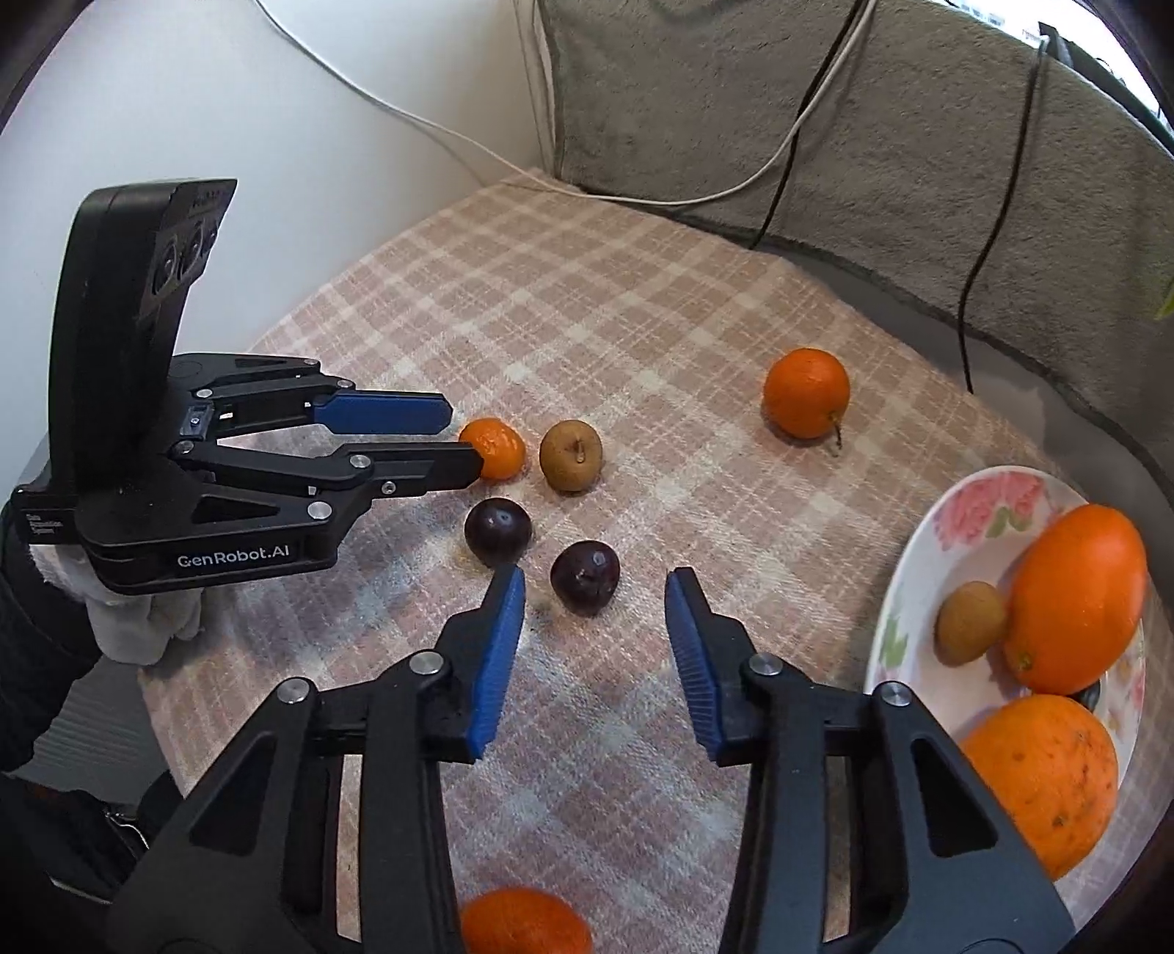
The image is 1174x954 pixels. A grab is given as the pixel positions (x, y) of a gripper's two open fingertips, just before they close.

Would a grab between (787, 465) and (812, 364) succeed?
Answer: Yes

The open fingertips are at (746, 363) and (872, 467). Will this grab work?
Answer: Yes

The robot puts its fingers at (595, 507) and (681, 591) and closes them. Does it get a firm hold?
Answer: No

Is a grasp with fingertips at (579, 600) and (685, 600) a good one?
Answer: No

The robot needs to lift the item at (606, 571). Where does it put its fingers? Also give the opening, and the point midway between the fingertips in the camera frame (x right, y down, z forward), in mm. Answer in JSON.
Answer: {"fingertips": [[525, 603], [649, 561]], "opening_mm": 45, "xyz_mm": [-1, 41, 152]}

